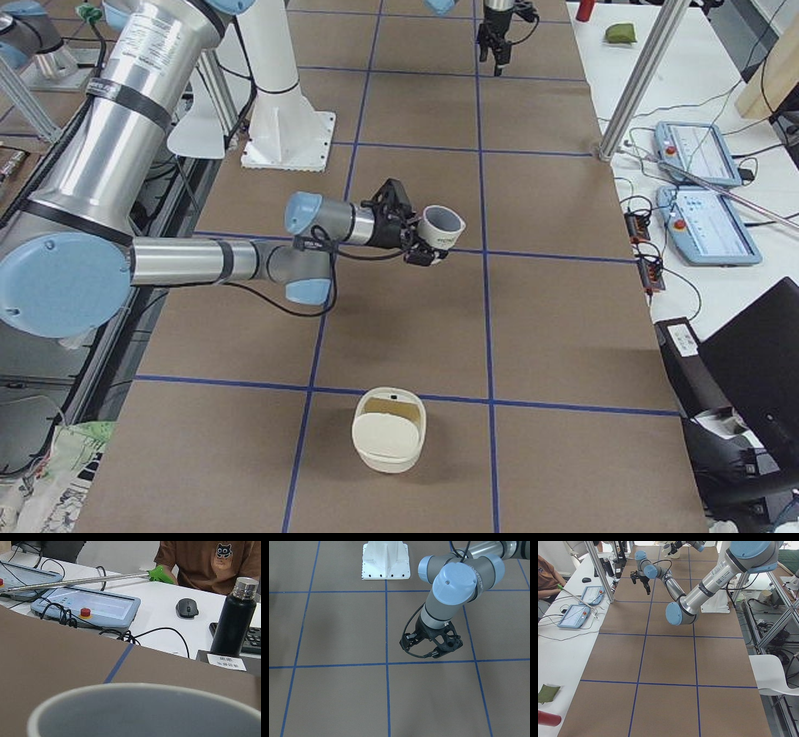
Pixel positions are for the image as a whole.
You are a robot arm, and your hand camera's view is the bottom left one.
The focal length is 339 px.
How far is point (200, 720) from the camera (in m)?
0.141
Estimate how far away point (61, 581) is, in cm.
121.2
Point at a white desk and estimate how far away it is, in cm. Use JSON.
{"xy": [171, 623], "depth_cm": 105.2}
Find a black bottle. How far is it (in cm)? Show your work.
Location: (234, 625)
Edge pixels: (221, 613), (250, 622)
Apparent size = √((250 - 221)² + (622 - 613)²) = 30 px
Physical size ≈ 6.7 cm
Depth = focal length × physical size / apparent size = 339 × 6.7 / 30 = 75.7 cm
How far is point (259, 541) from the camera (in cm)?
145.8
